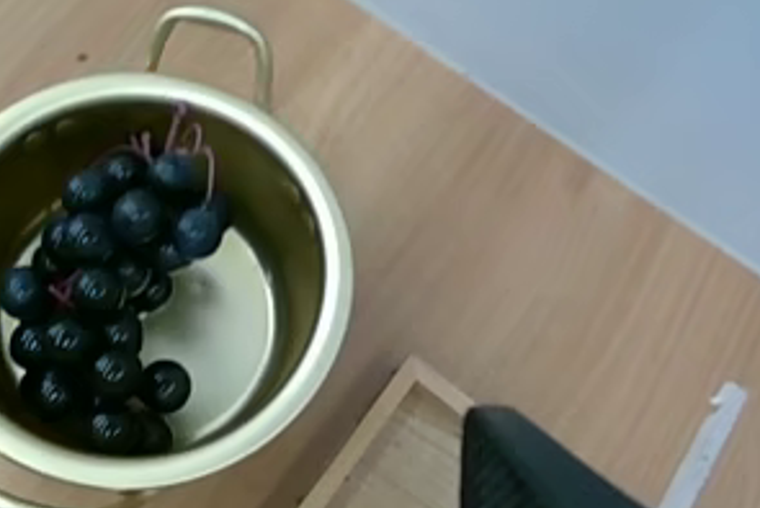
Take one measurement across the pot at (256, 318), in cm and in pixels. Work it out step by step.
Real size ≈ 16.5 cm
Opposite edges: (24, 98), (219, 473)
Size in pixels = √((219 - 24)² + (473 - 98)²) = 423 px
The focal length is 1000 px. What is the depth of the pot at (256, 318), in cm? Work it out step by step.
Depth = focal length × real size / size in pixels = 1000 × 16.5 / 423 = 39.0 cm
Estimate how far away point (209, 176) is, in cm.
40.0
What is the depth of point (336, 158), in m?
0.48
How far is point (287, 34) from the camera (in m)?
0.51
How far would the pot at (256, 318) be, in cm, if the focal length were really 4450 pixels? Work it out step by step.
Depth = focal length × real size / size in pixels = 4450 × 16.5 / 423 = 173.6 cm
